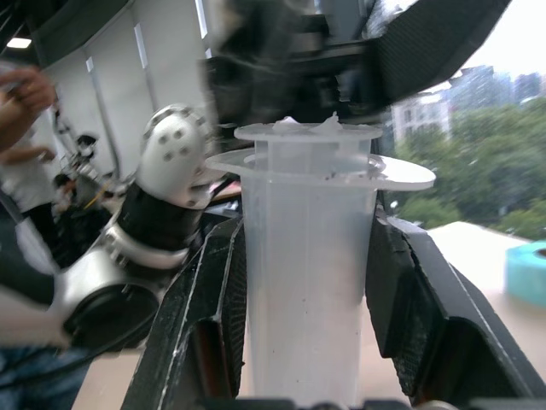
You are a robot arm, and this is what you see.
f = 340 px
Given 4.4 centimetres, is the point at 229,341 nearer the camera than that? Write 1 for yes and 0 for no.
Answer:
0
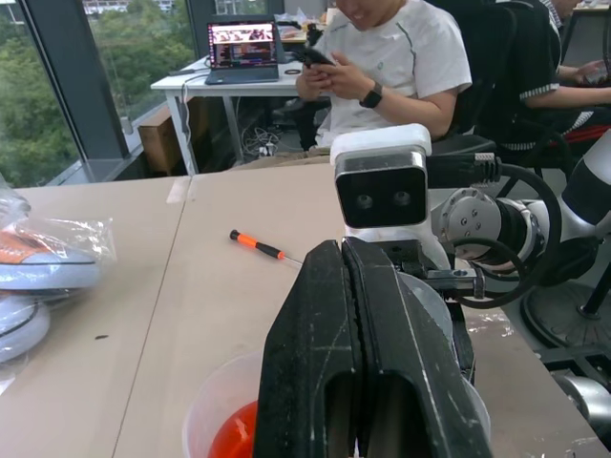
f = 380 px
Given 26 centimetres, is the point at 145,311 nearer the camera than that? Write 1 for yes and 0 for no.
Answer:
0
